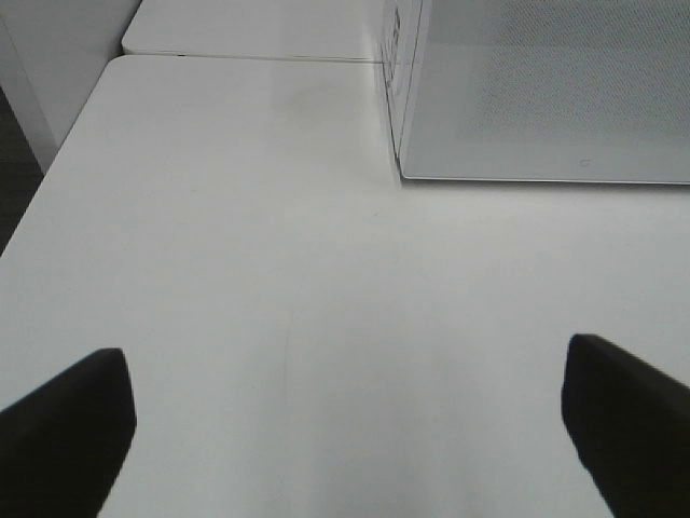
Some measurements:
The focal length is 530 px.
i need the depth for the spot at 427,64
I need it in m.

About 0.446 m from the camera.

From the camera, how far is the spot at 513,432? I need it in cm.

The spot at 513,432 sits about 37.6 cm away.

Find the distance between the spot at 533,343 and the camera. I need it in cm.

42.7 cm, roughly.

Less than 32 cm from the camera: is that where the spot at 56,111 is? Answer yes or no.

no

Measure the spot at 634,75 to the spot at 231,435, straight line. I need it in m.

Close to 0.435 m.

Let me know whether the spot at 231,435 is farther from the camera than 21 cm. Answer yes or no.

yes

